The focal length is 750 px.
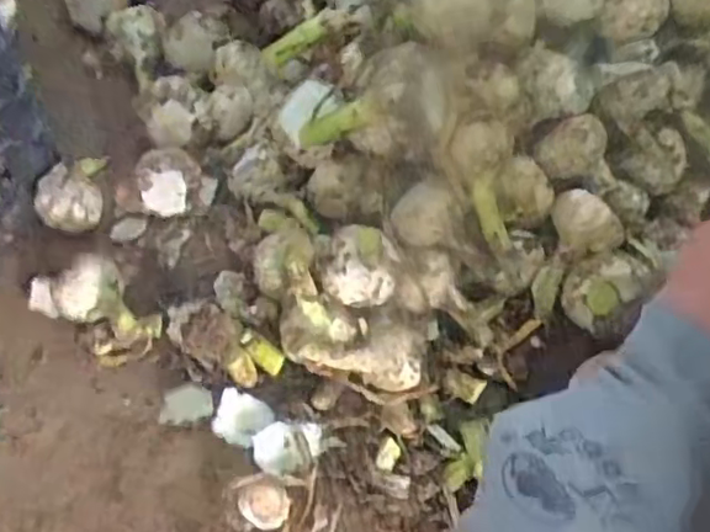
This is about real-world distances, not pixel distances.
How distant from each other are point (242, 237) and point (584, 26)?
27.5 centimetres

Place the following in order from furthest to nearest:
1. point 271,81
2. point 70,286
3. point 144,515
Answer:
point 271,81 → point 70,286 → point 144,515

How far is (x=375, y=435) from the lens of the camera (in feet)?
1.521

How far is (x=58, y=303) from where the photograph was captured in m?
0.492

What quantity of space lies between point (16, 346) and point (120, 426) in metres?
0.094

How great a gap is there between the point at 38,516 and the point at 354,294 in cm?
22.8

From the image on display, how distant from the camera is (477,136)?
0.469 m

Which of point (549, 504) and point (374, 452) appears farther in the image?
point (374, 452)

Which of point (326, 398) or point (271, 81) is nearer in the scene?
point (326, 398)

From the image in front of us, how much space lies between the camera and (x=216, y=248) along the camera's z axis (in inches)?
21.41

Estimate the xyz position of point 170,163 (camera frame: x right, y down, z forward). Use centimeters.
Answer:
(-12.7, -7.1, 51.8)

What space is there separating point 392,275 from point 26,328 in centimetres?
25.1

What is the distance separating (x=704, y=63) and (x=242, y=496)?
0.409 metres

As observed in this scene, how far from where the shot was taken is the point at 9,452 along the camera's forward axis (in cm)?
45.8

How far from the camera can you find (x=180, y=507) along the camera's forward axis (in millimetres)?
446

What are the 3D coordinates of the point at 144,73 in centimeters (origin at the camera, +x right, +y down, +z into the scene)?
(-17.0, -15.6, 60.6)

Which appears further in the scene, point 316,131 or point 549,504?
point 316,131

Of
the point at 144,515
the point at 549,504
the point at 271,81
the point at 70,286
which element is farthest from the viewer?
the point at 271,81

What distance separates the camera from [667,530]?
0.243 metres

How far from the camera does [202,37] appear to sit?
59.6 centimetres

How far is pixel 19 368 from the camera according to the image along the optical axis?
49.1cm

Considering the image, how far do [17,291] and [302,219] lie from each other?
0.672 feet

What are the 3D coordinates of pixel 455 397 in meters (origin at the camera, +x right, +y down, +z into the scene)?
(0.064, 0.084, 0.481)
